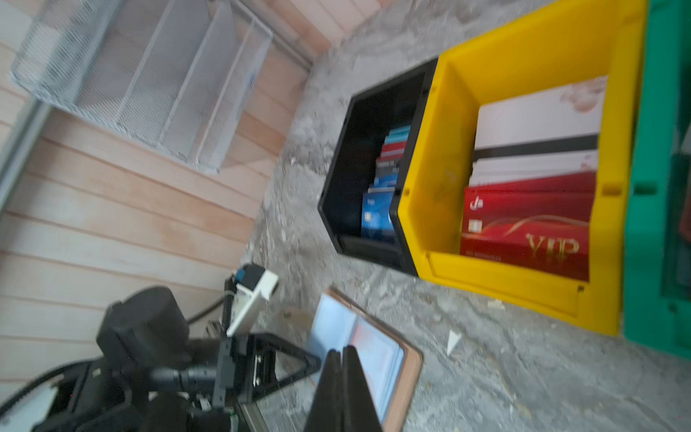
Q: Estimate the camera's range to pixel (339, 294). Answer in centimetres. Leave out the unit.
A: 35.8
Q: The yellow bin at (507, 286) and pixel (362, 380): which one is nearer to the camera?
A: pixel (362, 380)
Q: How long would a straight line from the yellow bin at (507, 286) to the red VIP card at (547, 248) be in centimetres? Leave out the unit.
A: 4.4
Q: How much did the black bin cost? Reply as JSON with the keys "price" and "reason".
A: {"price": null, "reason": "The photo can't show what the black bin cost."}
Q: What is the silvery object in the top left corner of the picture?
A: It is a metal mesh rack with several compartments.
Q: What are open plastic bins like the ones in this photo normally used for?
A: Storing and sorting small items
